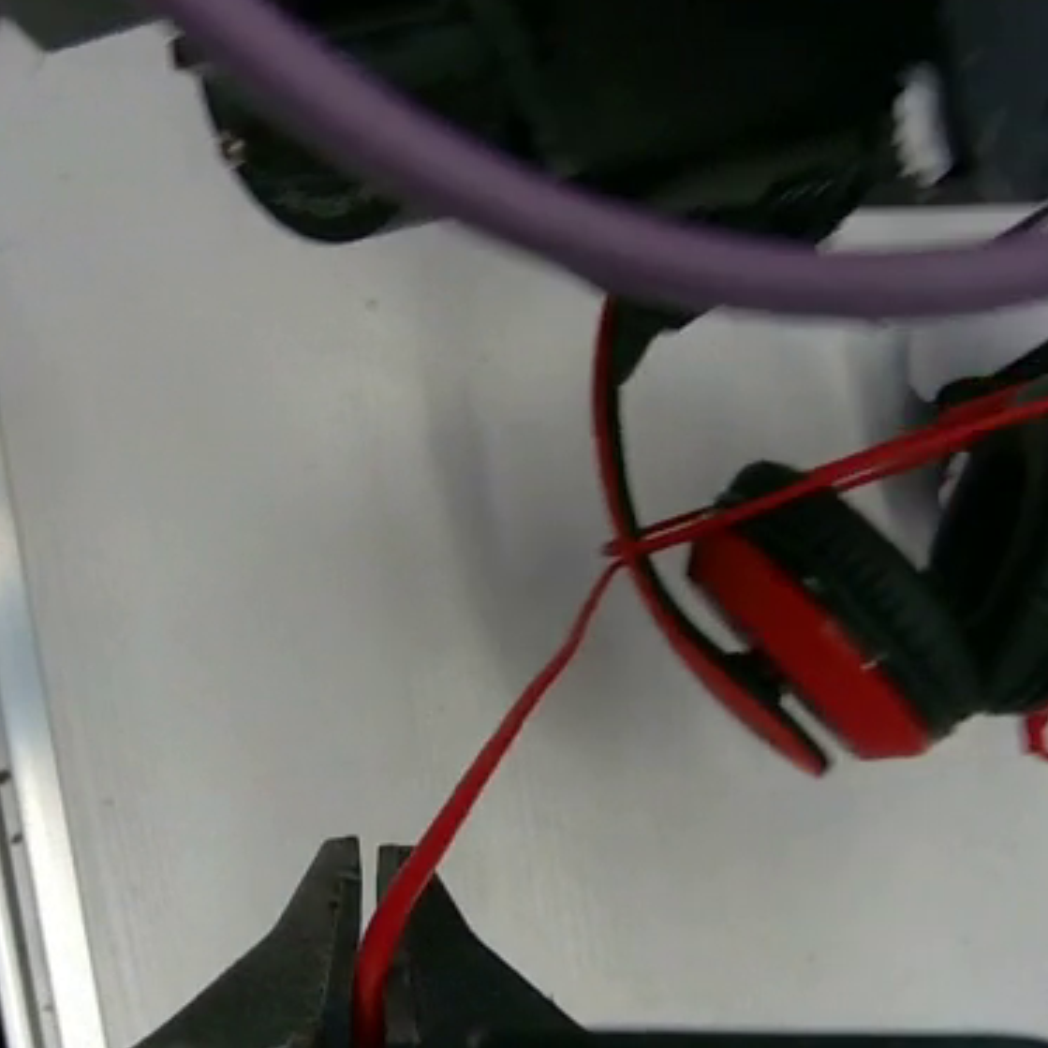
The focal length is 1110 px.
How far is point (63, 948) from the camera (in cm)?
40.3
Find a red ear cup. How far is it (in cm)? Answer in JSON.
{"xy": [824, 597], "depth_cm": 28.1}
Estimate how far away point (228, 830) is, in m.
0.410
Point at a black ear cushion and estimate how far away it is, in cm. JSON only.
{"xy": [1043, 529], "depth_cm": 27.8}
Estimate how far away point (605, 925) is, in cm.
42.0
